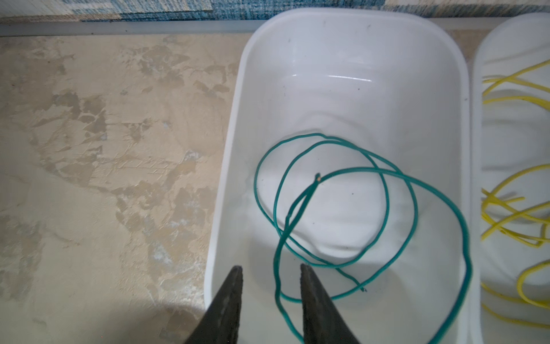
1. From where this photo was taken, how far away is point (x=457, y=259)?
In camera coordinates, point (x=457, y=259) has a depth of 12.1 cm.
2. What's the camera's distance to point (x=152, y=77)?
The z-distance from the camera to point (x=152, y=77) is 23.2 cm.
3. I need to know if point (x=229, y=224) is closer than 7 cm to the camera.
no
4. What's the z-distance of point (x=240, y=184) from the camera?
The estimated depth of point (x=240, y=184) from the camera is 16.1 cm.
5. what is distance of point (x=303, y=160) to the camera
Relative to the camera, point (x=303, y=160) sits at a depth of 19.9 cm.
